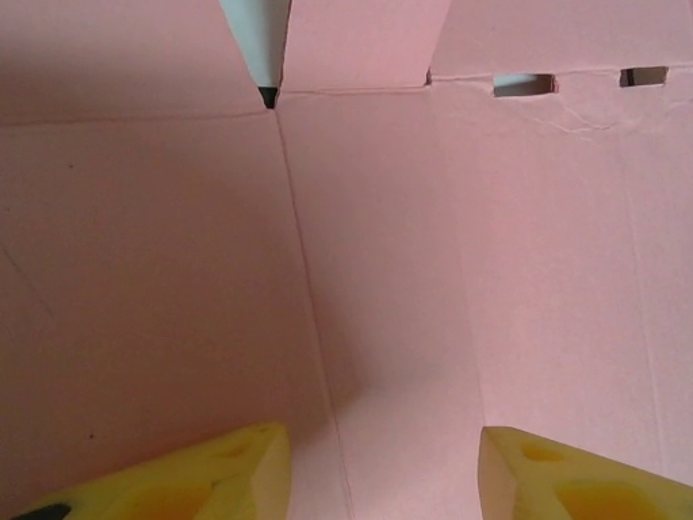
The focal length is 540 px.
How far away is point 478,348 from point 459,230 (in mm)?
28

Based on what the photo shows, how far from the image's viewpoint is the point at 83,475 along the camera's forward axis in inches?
3.19

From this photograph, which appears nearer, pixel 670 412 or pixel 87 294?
pixel 87 294

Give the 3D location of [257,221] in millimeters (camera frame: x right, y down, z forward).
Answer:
(-16, -7, 96)

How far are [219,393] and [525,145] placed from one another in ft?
0.31

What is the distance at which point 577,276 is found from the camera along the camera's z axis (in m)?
0.14

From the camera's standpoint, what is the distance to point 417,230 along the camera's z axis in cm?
11.5

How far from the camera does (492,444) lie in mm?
84

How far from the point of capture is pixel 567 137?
14.0cm

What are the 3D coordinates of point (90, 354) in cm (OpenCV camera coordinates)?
(-3.8, 1.4, 8.2)

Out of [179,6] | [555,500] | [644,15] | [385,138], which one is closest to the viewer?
[555,500]

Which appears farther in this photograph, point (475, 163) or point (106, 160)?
point (475, 163)

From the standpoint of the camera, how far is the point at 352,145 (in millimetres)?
107

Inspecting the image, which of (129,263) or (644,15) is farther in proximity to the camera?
(644,15)

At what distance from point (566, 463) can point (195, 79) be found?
0.274 ft

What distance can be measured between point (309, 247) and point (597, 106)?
0.319ft

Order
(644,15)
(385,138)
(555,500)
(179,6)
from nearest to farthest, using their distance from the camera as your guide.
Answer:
1. (555,500)
2. (179,6)
3. (385,138)
4. (644,15)

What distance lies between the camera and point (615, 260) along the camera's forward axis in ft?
0.49

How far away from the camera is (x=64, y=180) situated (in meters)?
0.08

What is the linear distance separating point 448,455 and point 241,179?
0.246ft

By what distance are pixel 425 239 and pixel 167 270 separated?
0.06 meters

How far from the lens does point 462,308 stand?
12.2cm

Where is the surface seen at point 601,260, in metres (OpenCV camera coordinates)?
(0.072, 0.000, 0.147)
